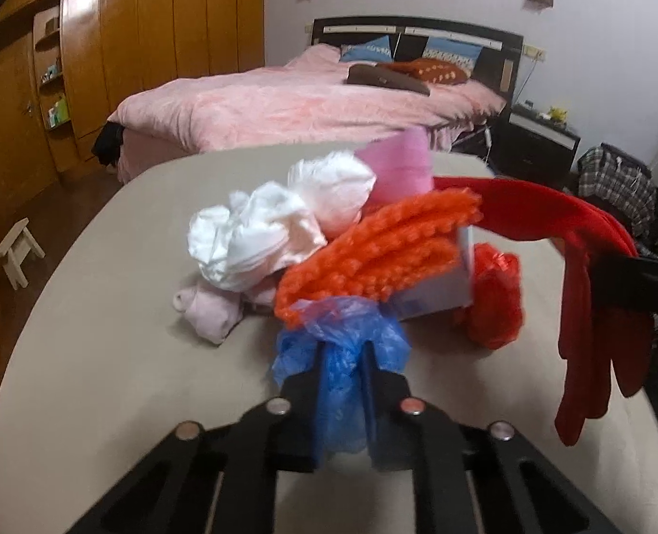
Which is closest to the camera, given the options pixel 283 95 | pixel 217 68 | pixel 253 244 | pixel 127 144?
pixel 253 244

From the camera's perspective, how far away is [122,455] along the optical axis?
113 millimetres

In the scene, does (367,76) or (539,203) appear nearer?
(539,203)

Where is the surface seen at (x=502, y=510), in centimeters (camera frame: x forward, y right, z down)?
(3.8, 3.6, 5.2)

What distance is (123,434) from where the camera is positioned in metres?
0.123

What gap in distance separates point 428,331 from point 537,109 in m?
2.286

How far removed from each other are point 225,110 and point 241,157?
27.9 centimetres

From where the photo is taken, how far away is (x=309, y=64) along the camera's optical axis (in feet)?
6.543

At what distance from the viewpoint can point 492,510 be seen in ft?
0.135

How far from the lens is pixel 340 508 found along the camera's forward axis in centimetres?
10.4

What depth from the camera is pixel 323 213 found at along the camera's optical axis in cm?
15.5

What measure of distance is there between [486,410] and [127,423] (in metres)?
0.215

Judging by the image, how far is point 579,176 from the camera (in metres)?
1.386

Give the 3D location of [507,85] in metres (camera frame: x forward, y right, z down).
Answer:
(1.524, 1.248, -1.334)

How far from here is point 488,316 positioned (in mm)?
154

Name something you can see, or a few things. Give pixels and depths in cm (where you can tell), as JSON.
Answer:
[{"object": "beige table", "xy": [104, 348], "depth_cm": 16.8}, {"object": "small box", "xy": [439, 291], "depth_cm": 14.1}, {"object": "orange-red plastic bag", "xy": [494, 296], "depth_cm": 15.1}, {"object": "orange foam net", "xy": [382, 247]}, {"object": "crumpled blue plastic bag", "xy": [343, 344], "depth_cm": 11.4}]

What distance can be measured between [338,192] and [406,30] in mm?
2574

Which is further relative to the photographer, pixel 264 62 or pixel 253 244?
pixel 264 62
